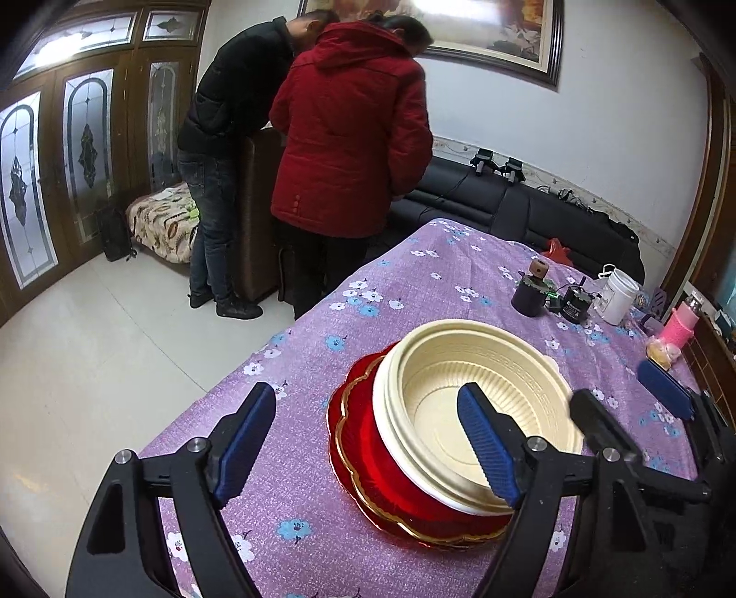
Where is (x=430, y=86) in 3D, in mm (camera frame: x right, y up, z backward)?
(395, 1383, -1313)

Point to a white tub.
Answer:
[619,297]

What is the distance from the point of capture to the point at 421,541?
114 mm

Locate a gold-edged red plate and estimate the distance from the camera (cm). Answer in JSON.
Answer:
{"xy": [354, 460], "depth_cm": 15.4}

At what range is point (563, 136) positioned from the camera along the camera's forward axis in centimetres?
111.7

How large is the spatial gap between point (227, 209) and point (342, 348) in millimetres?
1097

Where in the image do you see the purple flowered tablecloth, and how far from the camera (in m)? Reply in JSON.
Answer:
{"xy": [414, 281], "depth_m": 0.443}

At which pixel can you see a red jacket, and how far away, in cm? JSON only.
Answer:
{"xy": [350, 138], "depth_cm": 70.7}

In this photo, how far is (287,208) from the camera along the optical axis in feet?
2.938

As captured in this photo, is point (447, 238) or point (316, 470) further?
point (447, 238)

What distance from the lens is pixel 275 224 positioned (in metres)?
1.325

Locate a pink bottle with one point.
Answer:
[681,329]

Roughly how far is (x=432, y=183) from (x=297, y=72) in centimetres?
96.8

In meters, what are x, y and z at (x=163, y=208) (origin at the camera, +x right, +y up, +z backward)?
(-1.446, 0.719, -1.530)

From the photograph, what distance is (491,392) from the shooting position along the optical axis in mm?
209

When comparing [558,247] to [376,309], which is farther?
[558,247]

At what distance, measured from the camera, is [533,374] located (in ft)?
0.623

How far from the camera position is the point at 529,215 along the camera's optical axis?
4.147ft

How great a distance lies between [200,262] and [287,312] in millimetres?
553

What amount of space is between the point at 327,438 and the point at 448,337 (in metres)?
0.132

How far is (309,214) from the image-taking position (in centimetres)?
87.2

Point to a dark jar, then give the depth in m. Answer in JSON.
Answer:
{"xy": [529, 297], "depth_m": 0.421}

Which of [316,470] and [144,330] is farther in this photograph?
[144,330]
